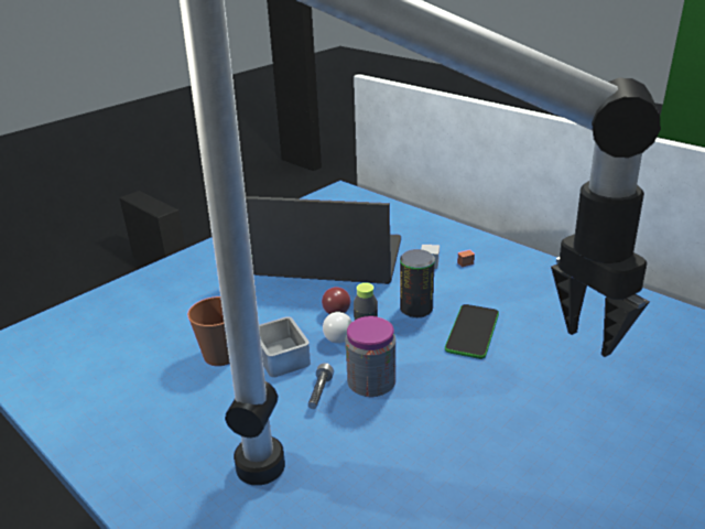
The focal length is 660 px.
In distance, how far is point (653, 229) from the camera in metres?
1.379

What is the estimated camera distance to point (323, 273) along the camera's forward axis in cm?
141.3

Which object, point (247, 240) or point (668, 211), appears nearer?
point (247, 240)

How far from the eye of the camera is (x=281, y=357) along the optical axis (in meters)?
1.139

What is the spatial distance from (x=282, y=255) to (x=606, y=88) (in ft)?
2.991

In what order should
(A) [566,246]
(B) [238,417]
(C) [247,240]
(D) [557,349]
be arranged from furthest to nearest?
1. (D) [557,349]
2. (B) [238,417]
3. (C) [247,240]
4. (A) [566,246]

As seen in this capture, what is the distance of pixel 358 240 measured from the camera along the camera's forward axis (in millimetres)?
1346

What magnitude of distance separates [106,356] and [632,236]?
950mm

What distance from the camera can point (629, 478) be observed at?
3.074 ft

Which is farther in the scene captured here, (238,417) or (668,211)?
(668,211)

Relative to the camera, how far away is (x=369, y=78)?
69.89 inches

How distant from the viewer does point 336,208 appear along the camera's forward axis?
4.296 ft

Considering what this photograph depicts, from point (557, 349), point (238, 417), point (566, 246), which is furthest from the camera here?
point (557, 349)

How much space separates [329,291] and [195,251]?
429 mm

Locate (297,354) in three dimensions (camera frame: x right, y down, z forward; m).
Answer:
(-0.095, 0.156, 1.152)

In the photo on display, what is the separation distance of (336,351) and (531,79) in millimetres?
731

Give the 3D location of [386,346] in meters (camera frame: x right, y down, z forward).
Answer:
(0.054, 0.131, 1.058)

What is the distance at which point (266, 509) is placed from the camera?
2.993 feet

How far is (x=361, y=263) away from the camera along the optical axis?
1.380m

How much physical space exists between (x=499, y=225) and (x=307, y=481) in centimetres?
92.1

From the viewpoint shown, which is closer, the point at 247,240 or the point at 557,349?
the point at 247,240

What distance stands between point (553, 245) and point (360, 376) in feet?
2.334

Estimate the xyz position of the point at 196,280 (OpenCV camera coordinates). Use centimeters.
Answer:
(-33.9, 3.5, 144.2)
